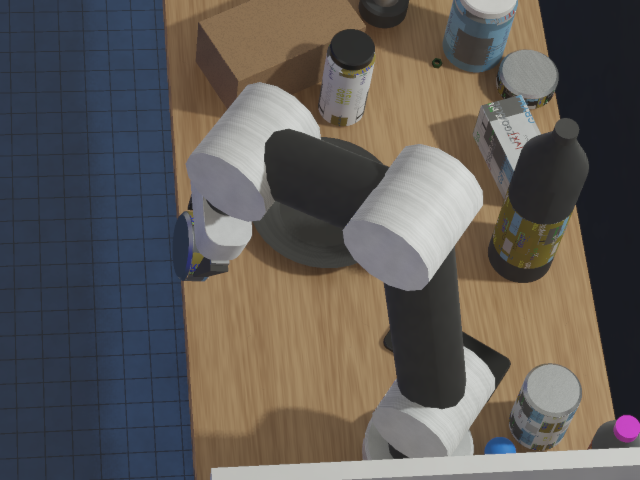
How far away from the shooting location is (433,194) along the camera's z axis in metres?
2.002

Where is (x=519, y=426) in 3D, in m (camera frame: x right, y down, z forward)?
(0.252, 0.235, 2.457)

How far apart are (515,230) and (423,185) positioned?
52.5 cm

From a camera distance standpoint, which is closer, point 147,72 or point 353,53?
point 353,53

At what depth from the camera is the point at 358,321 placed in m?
2.555

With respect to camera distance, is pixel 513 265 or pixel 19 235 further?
pixel 19 235

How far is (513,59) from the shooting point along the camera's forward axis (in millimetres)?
2749

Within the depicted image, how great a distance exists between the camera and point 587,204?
352.3 centimetres

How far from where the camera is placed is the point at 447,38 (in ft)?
9.024

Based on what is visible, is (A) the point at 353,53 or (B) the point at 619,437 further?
(A) the point at 353,53

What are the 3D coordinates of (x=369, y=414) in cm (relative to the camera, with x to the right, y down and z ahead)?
(6.3, 22.3, 248.9)

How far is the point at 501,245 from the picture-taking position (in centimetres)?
256.2

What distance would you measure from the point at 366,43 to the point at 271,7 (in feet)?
0.537

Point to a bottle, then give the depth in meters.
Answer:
(538,204), 2.437 meters

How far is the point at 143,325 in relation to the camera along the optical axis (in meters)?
3.565

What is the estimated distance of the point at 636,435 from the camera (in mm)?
2336

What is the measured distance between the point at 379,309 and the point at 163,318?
1.075 m

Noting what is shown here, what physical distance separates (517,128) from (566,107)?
40.44 inches
